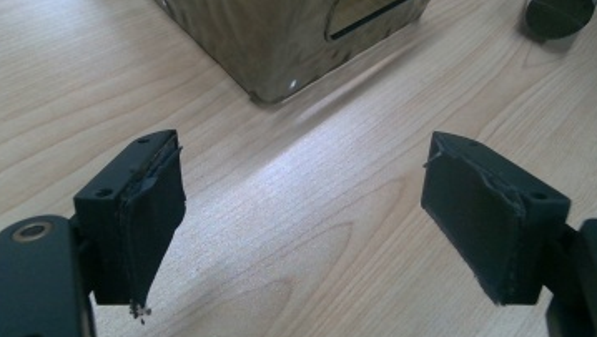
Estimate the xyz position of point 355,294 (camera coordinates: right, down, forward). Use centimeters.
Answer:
(2.3, 5.3, 15.4)

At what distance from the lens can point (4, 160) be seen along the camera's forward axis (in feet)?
0.50

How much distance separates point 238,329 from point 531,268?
0.338ft

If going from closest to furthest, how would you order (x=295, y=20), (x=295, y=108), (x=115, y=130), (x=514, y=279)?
(x=514, y=279) < (x=295, y=20) < (x=115, y=130) < (x=295, y=108)

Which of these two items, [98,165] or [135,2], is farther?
[135,2]

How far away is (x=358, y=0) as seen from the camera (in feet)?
0.83

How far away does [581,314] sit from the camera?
68mm

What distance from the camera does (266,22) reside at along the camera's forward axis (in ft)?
0.49

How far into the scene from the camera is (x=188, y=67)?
19.8 centimetres

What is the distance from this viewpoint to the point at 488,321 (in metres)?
0.16

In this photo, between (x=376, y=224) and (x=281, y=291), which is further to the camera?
(x=376, y=224)

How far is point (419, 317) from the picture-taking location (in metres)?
0.15

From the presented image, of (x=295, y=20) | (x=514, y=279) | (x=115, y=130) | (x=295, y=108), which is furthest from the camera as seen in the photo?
(x=295, y=108)

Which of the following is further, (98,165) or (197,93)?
(197,93)

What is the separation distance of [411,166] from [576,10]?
170mm

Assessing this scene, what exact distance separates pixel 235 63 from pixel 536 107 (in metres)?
0.19

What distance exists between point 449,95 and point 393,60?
41 millimetres

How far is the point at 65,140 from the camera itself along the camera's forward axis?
0.16 m

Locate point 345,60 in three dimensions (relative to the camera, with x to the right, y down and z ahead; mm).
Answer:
(28, -65, 216)

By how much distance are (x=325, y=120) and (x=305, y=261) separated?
0.08m

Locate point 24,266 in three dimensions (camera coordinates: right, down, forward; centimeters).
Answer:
(-4.6, 1.7, 5.9)

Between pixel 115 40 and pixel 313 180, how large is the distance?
0.14m

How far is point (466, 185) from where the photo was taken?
0.295 feet
